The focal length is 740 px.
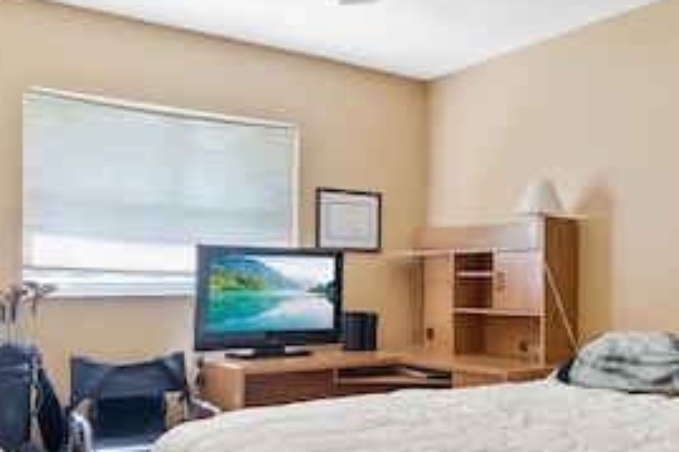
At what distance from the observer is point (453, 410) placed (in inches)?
87.9

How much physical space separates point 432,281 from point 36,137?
2.22m

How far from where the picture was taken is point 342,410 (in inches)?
88.0

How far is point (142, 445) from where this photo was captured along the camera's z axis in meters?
3.59

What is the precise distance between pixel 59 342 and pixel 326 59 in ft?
7.24

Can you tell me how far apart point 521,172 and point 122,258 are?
221 centimetres

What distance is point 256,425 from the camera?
2.08m

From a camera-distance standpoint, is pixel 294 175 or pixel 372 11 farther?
pixel 294 175

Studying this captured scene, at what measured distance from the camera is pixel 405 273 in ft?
16.3

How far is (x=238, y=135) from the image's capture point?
4525mm

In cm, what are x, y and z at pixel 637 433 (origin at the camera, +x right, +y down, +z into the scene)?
(80, 56, 185)

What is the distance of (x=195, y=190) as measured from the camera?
4389 mm

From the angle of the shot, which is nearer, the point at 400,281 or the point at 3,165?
the point at 3,165

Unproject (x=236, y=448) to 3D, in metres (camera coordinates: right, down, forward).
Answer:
(-0.24, 0.56, 1.91)

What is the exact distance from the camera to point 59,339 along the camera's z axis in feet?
13.1

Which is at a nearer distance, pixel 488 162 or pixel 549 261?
pixel 549 261

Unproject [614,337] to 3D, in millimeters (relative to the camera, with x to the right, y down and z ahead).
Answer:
(1095, 441, 2767)

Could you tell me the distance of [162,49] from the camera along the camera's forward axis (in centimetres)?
435

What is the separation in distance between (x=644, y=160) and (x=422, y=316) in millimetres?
1877

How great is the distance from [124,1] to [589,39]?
2.32 metres

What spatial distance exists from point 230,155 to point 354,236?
0.89 meters
